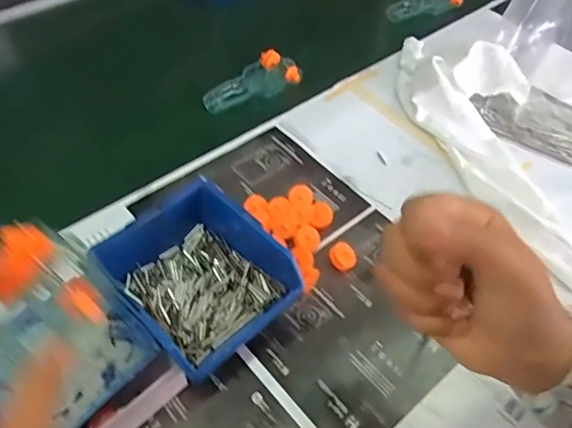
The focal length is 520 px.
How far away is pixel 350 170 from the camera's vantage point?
1.717 feet

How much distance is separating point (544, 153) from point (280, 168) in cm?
28.0

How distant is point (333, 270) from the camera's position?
0.45 meters

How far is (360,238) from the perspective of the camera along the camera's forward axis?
1.562 feet

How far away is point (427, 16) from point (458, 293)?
0.61m

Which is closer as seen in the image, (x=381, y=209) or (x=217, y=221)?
(x=217, y=221)

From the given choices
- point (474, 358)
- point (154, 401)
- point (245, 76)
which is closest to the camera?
point (474, 358)

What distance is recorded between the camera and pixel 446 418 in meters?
0.37

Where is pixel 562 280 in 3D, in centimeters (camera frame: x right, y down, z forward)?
(23.7, 5.7, 44.4)

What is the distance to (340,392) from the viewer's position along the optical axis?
0.38m

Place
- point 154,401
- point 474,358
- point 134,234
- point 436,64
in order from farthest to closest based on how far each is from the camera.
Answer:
point 436,64 → point 134,234 → point 154,401 → point 474,358

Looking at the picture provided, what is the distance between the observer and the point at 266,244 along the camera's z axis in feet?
1.30

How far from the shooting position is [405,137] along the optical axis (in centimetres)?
56.0

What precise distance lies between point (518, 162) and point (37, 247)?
0.47 meters

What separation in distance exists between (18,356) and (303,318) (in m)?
0.22

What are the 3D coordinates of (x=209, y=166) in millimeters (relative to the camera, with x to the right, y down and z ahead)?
(-75, -47, 514)

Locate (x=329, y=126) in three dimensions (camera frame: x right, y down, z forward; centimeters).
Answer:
(4.6, -9.4, 55.7)

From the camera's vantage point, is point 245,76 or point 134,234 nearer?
point 134,234

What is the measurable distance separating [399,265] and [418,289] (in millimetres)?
16

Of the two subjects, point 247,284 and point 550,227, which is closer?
point 247,284

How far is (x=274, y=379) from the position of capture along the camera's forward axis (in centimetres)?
38.1

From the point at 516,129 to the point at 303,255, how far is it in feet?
0.96

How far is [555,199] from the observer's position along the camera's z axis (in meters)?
0.51
